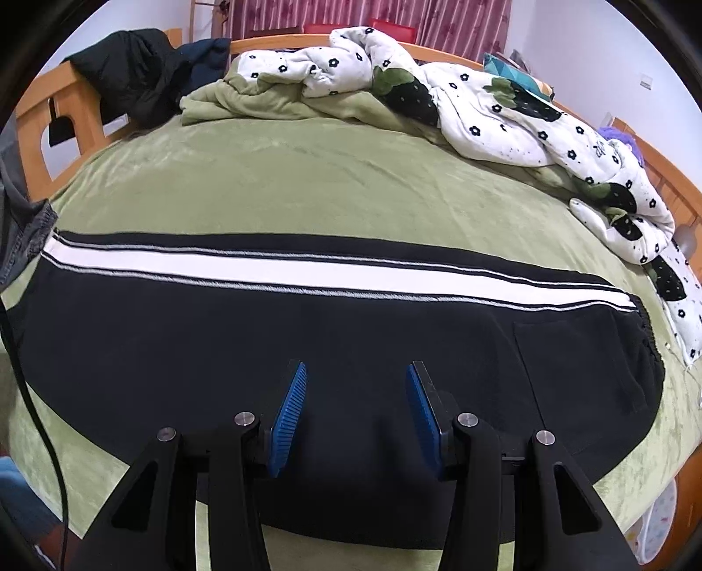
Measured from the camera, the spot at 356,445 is one hundred sixty-two millimetres away.
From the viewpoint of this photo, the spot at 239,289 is two hundred twenty-eight millimetres away.
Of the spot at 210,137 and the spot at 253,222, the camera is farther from the spot at 210,137.
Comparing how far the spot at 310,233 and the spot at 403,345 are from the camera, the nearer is the spot at 403,345.
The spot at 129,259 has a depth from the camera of two hundred thirty-four millimetres.
